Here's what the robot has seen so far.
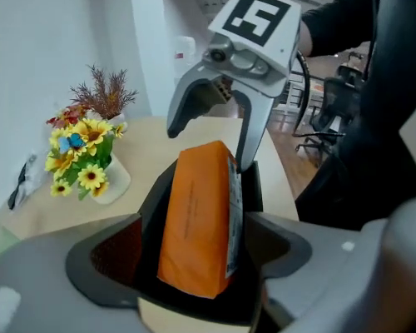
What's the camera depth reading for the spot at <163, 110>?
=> Roughly 1041 millimeters
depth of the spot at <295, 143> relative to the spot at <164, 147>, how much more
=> Roughly 1362 millimeters
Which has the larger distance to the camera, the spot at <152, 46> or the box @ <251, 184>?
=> The spot at <152, 46>
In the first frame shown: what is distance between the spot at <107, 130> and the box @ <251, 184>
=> Roughly 268 millimeters
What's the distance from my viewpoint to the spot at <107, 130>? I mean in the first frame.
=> Roughly 184 millimeters
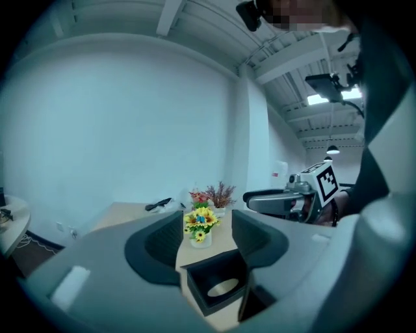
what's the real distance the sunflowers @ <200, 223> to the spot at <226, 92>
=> Roughly 1531 millimeters
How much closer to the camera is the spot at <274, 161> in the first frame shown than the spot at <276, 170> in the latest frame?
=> 1141 millimeters
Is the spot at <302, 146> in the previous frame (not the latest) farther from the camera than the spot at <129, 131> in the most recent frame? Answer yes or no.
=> Yes
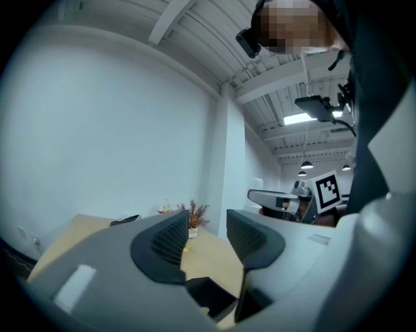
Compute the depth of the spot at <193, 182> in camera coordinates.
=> Roughly 1131 millimeters
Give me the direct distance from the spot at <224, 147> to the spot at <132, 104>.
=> Roughly 1103 millimeters
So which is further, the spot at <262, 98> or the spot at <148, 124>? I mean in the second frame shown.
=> The spot at <262, 98>
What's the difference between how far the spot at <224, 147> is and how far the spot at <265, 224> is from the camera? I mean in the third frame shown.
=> Roughly 1168 millimeters
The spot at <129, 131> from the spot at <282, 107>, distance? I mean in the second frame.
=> Roughly 3549 millimeters
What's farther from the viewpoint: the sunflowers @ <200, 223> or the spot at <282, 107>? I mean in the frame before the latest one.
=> The spot at <282, 107>
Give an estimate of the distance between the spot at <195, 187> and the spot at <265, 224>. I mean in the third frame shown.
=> Roughly 1123 millimeters
